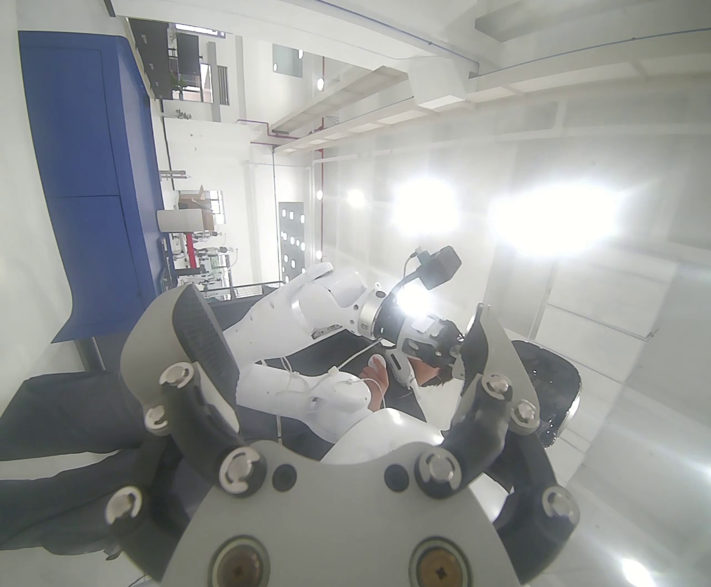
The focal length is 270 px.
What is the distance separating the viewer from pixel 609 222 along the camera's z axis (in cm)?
370.5

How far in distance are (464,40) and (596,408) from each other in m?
6.399

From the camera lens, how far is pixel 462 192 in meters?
5.455

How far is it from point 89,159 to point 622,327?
584.9 cm

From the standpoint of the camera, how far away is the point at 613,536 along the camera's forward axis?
3.090 metres

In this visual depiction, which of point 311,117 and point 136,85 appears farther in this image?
point 311,117

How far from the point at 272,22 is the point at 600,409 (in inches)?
303.34

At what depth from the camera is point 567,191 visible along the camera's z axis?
4061 millimetres

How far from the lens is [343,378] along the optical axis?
575mm

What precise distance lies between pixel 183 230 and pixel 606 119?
5.510 m

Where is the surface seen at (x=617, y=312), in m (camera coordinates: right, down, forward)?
(4.177, 0.302, 3.825)

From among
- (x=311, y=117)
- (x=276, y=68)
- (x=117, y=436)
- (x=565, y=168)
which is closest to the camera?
(x=117, y=436)

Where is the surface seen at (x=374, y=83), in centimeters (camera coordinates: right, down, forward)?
(63.1, -453.7, 559.1)

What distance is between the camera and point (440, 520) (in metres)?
0.052

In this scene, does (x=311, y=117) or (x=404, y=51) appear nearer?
(x=404, y=51)

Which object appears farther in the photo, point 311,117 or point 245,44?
point 311,117

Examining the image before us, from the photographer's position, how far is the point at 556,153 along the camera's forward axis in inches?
160.51

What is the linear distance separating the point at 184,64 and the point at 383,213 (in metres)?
5.562

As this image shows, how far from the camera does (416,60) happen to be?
13.263 feet

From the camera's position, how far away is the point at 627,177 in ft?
11.214

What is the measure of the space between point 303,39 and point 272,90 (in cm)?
387.3

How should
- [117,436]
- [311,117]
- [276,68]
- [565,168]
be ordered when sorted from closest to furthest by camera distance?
[117,436] → [565,168] → [276,68] → [311,117]

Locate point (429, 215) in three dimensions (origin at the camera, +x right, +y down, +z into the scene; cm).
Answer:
(195.0, -178.5, 612.9)
